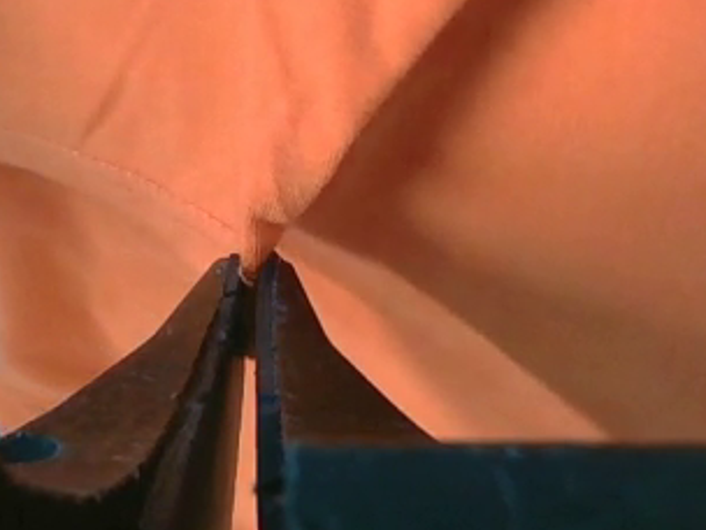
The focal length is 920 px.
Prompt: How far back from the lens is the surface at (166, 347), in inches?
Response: It's roughly 4.1 inches from the lens.

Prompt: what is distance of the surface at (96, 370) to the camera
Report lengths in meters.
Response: 0.256 meters from the camera.

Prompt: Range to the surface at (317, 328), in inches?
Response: Depth: 4.4 inches.

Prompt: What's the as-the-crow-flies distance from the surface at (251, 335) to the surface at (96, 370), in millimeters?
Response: roughly 155 millimeters

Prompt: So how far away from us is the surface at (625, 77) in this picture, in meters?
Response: Looks like 0.110 meters.

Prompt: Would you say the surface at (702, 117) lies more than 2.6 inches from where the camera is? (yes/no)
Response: Yes.

